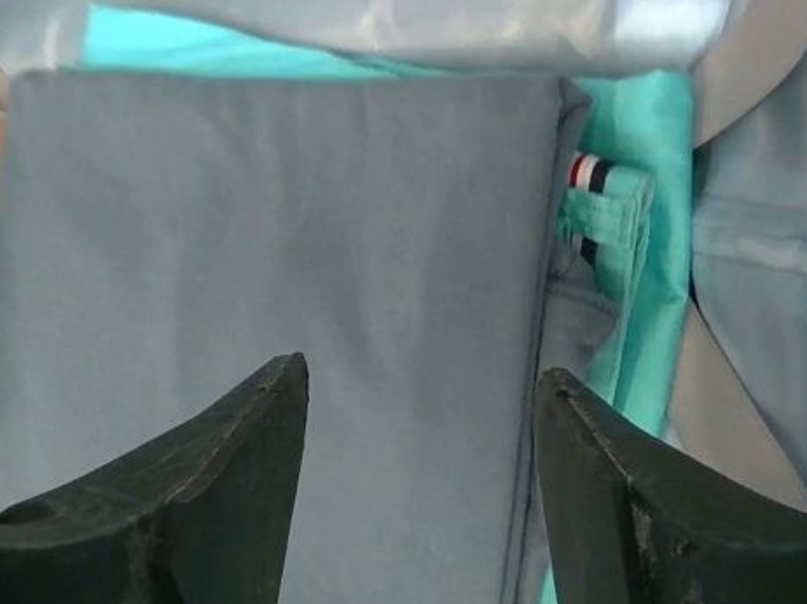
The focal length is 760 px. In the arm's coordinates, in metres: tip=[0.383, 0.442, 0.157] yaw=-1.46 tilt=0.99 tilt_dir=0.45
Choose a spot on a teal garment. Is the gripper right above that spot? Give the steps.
Teal garment: pixel (631, 217)
Where the gripper would land: (520, 365)
Offset right in the image ~ 0.028 m
Offset up in the image ~ 0.040 m
Image right, in the arm's axes = (cos(yaw), sin(yaw)) = (cos(-1.46), sin(-1.46)) = (0.111, -0.994)
Image up, in the arm's axes = (-sin(yaw), cos(yaw)) = (0.994, 0.111)
Move = offset right * image right + offset up * image up = 0.028 * (0.111, -0.994) + 0.040 * (0.994, 0.111) = (0.043, -0.023) m
Goal = tip + move = (0.383, 0.442) + (0.043, -0.023) = (0.426, 0.419) m
Distance to move = sqrt(0.043**2 + (-0.023)**2) = 0.049 m
Lined up (within 0.02 m)? 0.049 >= 0.02, so no
